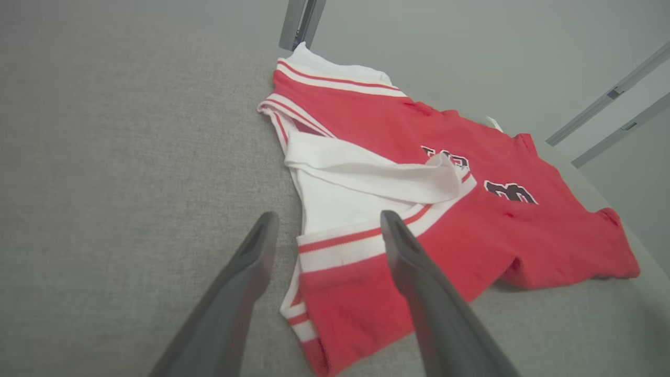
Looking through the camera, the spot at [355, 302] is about 4.9 inches away.
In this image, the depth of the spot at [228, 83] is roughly 7.7 inches.
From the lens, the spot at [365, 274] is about 5.1 inches away.
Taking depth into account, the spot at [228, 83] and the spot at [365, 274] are 6.8 inches apart.
